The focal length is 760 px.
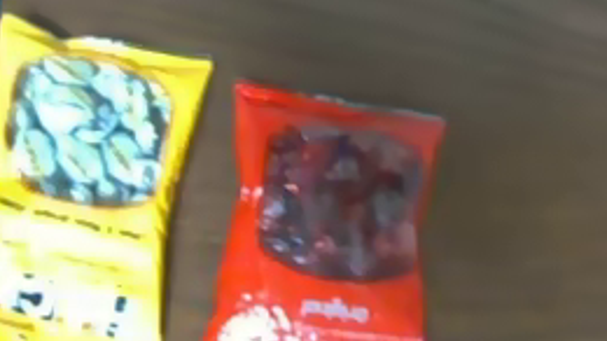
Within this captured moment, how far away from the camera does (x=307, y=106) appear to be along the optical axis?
391 millimetres

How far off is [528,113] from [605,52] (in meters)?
0.07

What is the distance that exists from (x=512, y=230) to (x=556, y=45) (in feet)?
0.39

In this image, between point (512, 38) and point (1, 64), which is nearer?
point (1, 64)

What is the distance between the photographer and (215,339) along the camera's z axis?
35.7 cm

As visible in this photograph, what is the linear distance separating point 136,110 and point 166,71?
0.103 feet

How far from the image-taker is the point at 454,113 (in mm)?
430

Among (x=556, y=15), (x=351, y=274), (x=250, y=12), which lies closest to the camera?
(x=351, y=274)

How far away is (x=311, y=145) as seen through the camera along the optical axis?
37.6cm

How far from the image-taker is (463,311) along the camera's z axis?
0.40 m

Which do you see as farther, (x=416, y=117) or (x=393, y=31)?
(x=393, y=31)

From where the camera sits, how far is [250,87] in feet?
1.29

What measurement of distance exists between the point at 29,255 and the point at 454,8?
0.28 meters

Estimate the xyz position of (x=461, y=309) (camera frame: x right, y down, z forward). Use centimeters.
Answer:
(8.0, 7.0, 39.7)

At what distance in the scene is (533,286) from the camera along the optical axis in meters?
0.41

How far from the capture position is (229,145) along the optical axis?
403 millimetres

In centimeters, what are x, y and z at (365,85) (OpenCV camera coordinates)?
(3.4, -4.8, 42.6)

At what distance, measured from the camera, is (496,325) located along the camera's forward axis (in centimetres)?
39.7

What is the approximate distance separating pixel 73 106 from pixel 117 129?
0.03 meters

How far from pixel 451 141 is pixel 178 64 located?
0.511 ft

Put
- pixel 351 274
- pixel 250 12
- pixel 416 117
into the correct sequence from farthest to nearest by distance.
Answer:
1. pixel 250 12
2. pixel 416 117
3. pixel 351 274

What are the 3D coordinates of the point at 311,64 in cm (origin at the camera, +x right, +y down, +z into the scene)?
(0.4, -6.0, 42.5)

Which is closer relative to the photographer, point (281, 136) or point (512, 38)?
point (281, 136)
